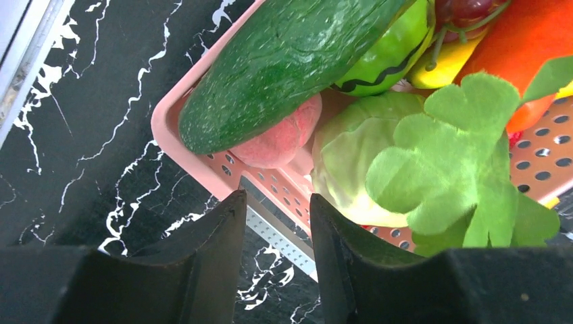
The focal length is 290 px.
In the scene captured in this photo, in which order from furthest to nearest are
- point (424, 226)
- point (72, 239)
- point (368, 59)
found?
1. point (72, 239)
2. point (368, 59)
3. point (424, 226)

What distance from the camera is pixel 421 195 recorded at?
93 mm

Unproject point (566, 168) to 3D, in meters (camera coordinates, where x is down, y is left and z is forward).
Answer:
(0.002, -0.188, 0.191)

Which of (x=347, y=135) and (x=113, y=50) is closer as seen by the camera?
(x=347, y=135)

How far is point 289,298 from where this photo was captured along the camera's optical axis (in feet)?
1.068

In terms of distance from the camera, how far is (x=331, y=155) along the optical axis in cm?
18.2

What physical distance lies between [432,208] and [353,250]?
0.035 meters

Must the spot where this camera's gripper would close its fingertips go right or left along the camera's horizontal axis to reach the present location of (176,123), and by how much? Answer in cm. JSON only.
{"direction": "left", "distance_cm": 5.3}

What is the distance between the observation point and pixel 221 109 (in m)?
0.123

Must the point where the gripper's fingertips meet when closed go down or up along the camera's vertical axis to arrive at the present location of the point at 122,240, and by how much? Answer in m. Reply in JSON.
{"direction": "down", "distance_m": 0.055}

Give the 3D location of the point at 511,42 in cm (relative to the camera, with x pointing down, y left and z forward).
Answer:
(-6.4, -12.0, 15.0)

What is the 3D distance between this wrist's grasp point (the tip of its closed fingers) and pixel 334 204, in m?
0.056

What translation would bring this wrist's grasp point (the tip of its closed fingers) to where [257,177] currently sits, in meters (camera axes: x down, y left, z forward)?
(-0.009, 0.015, 0.061)

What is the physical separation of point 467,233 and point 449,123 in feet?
0.112

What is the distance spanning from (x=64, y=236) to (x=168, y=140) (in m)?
0.205

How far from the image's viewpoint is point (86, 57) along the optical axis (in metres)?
0.210

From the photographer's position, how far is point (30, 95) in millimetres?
218

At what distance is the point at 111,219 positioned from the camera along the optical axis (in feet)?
0.877

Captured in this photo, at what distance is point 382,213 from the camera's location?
0.583ft

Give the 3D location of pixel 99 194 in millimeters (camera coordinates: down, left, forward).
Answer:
(27, 161, 256)

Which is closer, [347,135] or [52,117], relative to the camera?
[347,135]

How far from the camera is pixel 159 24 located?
0.205m

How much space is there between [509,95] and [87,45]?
9.85 inches

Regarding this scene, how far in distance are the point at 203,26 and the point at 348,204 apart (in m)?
0.159

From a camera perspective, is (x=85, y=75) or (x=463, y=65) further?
(x=85, y=75)

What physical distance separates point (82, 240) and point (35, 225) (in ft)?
0.137

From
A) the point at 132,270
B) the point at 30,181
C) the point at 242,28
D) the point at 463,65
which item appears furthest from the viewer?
the point at 30,181
